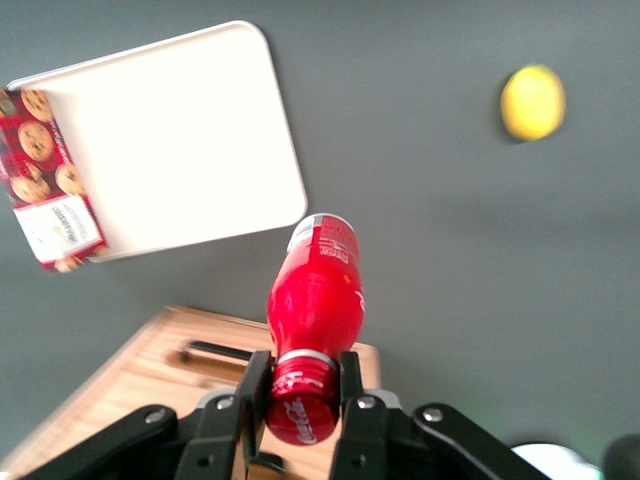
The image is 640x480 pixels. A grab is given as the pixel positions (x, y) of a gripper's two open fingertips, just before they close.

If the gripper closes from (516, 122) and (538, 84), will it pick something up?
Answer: No

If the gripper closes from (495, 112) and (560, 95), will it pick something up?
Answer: Yes

